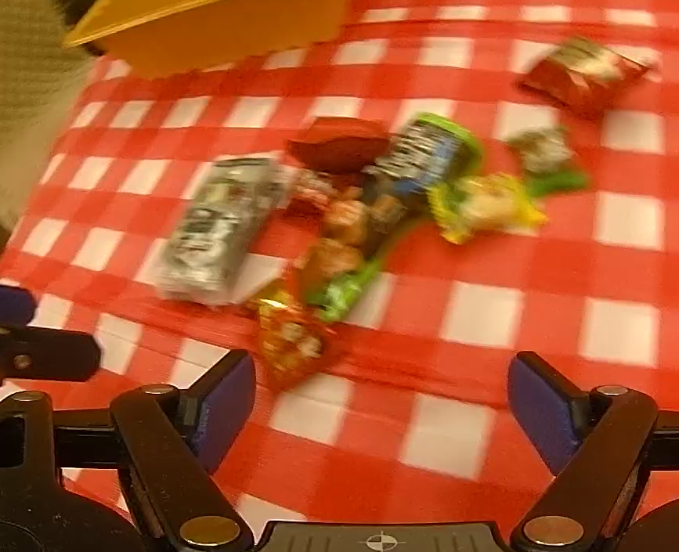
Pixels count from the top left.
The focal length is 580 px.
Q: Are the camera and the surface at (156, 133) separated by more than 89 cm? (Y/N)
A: N
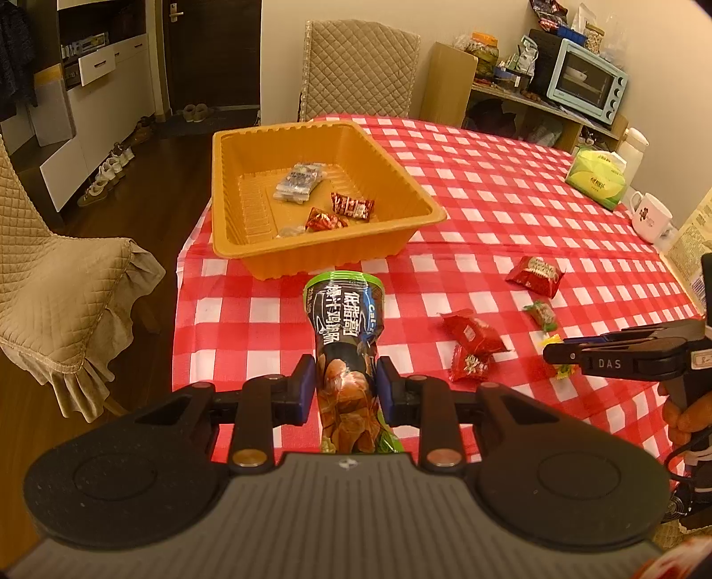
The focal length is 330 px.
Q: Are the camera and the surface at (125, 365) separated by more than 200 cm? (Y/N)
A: N
